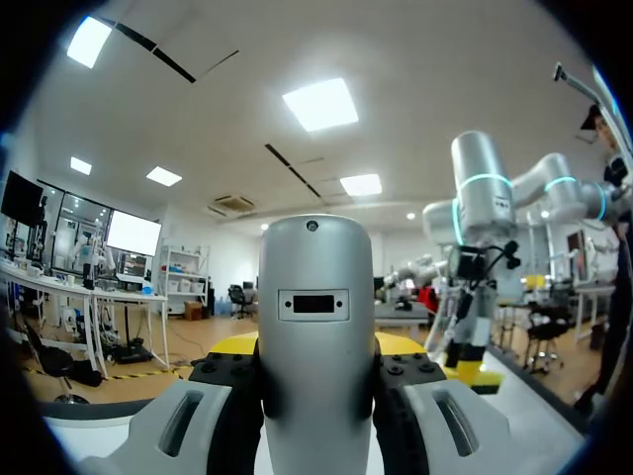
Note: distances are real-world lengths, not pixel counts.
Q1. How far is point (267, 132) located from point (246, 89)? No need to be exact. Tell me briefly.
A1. Approximately 0.7 meters.

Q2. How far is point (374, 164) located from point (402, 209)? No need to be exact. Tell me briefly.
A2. Approximately 1.7 meters.

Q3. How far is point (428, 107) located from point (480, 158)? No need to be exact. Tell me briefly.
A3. Approximately 2.1 meters.

